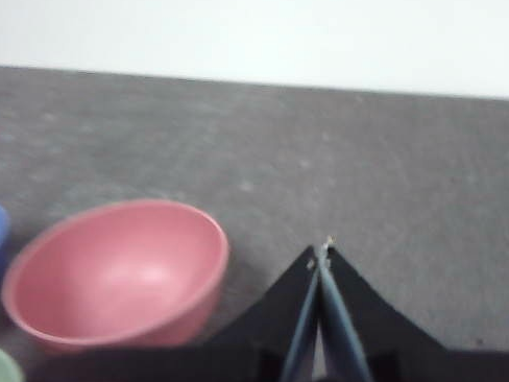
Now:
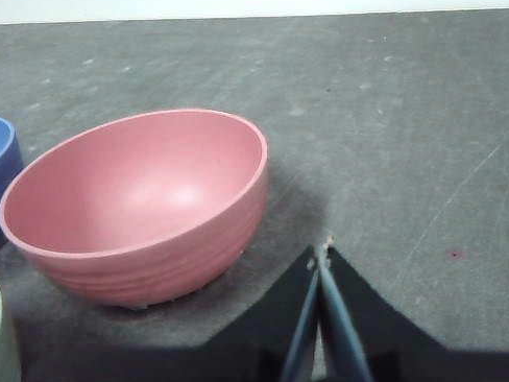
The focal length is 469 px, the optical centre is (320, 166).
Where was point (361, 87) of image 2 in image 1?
[302, 164]
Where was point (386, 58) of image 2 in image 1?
[324, 137]
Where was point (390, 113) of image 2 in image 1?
[325, 193]
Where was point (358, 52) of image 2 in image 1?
[300, 128]
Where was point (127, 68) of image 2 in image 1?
[88, 128]
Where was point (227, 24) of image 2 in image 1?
[183, 85]
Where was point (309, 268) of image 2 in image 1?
on the gripper
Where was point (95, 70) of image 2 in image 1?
[56, 128]
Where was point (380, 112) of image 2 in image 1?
[316, 191]
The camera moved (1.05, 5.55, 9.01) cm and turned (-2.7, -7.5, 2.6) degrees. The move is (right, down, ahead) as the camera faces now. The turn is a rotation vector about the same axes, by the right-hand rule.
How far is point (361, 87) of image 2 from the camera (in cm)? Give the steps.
Match in image 1: (302, 164)
Lens distortion: small
Without the rotation = (302, 164) rotated by (2.7, 7.5, -2.6) degrees = (363, 141)
Disparity in y = 141 - 87 = 54 px
Pixels from centre = 141 - 166 = -25 px
Depth = (focal length * move down - pixels from centre * move ahead) / disparity = (469 * 5.55 - (-25) * 9.01) / 54 = (2602.95 - (-225.25)) / 54 = 2828.2 / 54 = 52.4 cm
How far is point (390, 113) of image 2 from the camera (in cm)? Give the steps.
Match in image 1: (325, 193)
Lens distortion: small
Without the rotation = (325, 193) rotated by (2.7, 7.5, -2.6) degrees = (388, 169)
Disparity in y = 169 - 113 = 56 px
Pixels from centre = 169 - 166 = 3 px
Depth = (focal length * move down - pixels from centre * move ahead) / disparity = (469 * 5.55 - 3 * 9.01) / 56 = (2602.95 - 27.03) / 56 = 2575.92 / 56 = 46.0 cm
